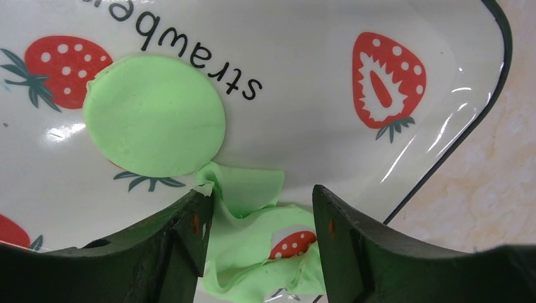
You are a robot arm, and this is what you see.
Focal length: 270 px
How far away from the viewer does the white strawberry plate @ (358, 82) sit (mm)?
156 millimeters
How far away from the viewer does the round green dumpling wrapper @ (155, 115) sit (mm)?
133 millimeters
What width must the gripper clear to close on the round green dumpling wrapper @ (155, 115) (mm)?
63 millimeters
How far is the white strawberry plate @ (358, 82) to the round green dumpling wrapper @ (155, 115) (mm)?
111 millimeters
